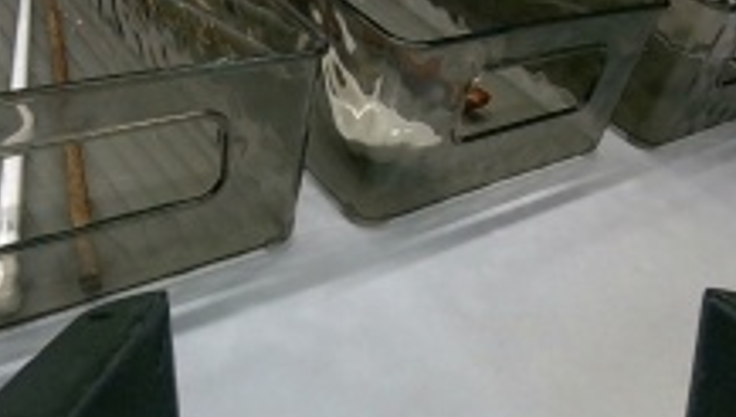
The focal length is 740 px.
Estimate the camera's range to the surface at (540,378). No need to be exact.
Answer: 239 millimeters
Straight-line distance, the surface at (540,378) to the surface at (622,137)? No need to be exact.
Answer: 187 millimeters
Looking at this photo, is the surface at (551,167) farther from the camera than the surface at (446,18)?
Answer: nope
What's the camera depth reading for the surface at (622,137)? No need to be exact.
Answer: 383 millimeters
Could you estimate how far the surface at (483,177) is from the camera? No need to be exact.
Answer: 310 millimeters
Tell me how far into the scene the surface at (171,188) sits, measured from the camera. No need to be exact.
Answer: 261 millimeters
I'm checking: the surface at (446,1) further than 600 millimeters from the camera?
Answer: nope
